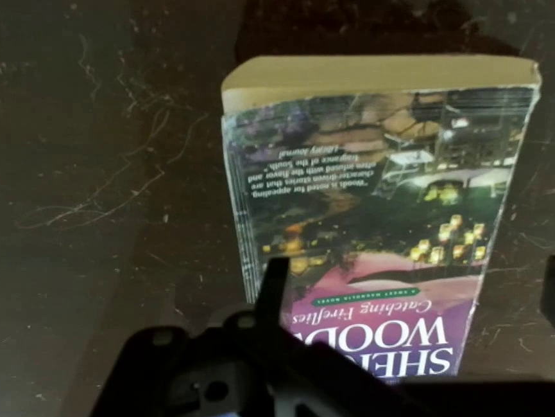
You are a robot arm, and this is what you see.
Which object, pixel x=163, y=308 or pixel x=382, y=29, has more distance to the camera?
pixel x=163, y=308

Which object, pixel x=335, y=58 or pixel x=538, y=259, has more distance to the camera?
pixel x=538, y=259

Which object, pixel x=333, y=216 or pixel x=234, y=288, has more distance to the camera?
pixel x=234, y=288

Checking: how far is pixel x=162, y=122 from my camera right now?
7.7 inches

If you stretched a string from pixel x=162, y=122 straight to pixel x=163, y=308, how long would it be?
4.4 inches

